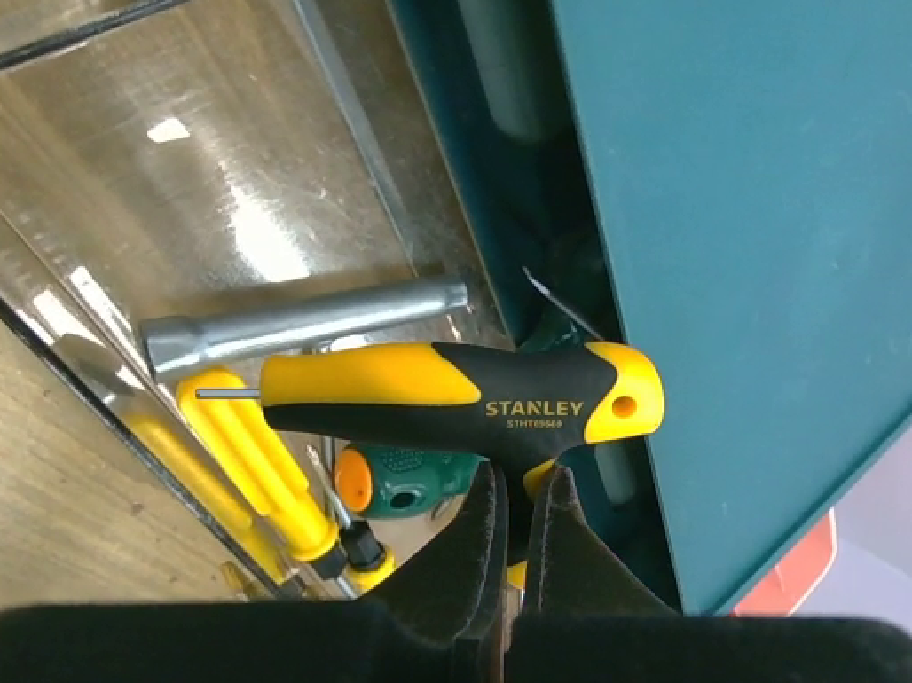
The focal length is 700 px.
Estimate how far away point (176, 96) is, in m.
0.248
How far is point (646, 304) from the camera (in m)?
0.214
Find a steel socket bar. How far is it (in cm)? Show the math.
Location: (309, 325)
Opposite edges: (148, 351), (473, 301)
Span in the image = √((473 - 148)² + (351 - 301)²) = 329 px
Actual span ≈ 10.2 cm
Distance = focal length × actual span / span in the image = 700 × 10.2 / 329 = 21.7 cm
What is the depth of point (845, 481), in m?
0.382
